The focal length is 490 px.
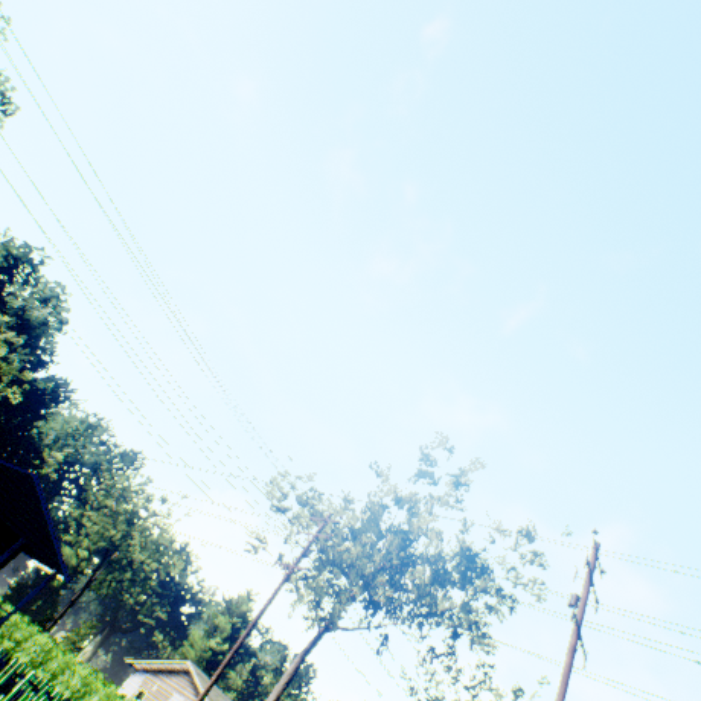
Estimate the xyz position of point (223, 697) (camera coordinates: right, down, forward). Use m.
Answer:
(-10.35, 28.96, 39.59)

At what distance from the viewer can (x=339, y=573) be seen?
32859 millimetres

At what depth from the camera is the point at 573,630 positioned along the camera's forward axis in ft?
41.0

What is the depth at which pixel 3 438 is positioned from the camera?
6175 cm

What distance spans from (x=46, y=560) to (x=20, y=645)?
37.6 feet

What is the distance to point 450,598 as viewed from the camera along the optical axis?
2870cm

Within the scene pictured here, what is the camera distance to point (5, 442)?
62.0 m

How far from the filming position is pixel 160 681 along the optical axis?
3863 cm

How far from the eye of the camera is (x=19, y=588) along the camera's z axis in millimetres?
80643

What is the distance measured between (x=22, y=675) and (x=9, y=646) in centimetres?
2251

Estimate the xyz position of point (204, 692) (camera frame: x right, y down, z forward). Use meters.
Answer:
(-5.14, 12.39, 17.22)

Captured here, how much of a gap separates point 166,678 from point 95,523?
40.2 metres

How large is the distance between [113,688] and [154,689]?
49.2 ft

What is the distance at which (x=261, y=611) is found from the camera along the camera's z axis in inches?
760

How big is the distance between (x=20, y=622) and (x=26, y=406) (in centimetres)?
4525

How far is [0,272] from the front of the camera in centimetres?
7557

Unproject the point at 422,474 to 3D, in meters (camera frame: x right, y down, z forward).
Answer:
(4.33, 7.34, 27.57)

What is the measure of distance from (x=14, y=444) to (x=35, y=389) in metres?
8.03
